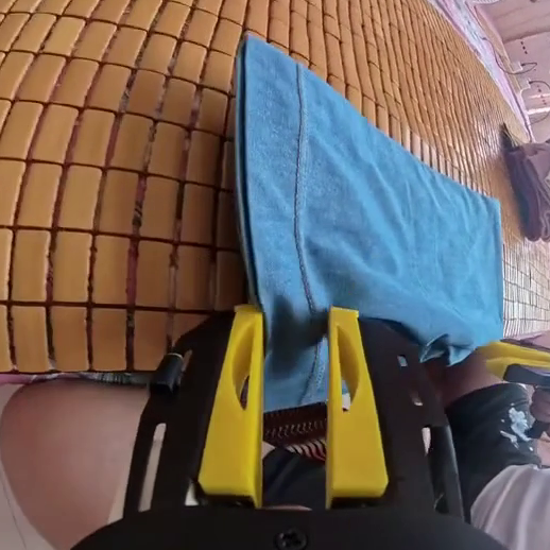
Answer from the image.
Question: Let me know the depth of the surface at column 189, row 395. In millimeters, please.
Answer: 79 millimetres

Question: For this image, determine the depth of the surface at column 82, row 107. In millimeters, please.
Answer: 164 millimetres

Question: Estimate the distance from the camera to the surface at column 384, row 80. In millimeters, please.
Answer: 357 millimetres

